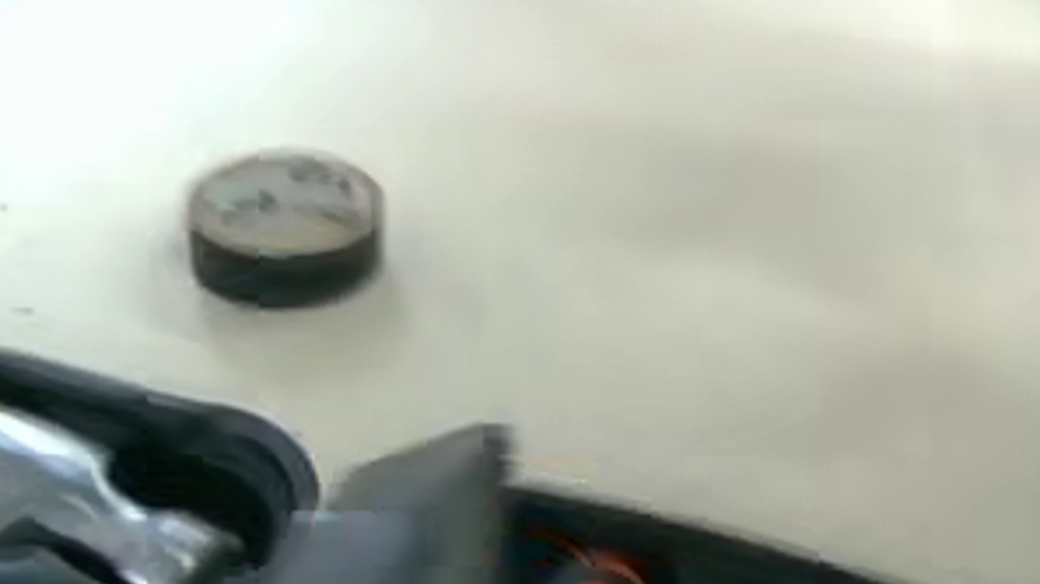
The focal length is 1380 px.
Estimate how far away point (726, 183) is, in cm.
41.1
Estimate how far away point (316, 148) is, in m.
0.394
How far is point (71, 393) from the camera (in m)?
0.269
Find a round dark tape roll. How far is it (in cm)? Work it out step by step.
Position in the image: (281, 225)
Endpoints: (190, 229), (379, 229)
Span in the image = 379 - 190 = 189 px
Actual span: about 4.6 cm
Distance = focal length * actual span / span in the image = 1380 * 4.6 / 189 = 33.6 cm
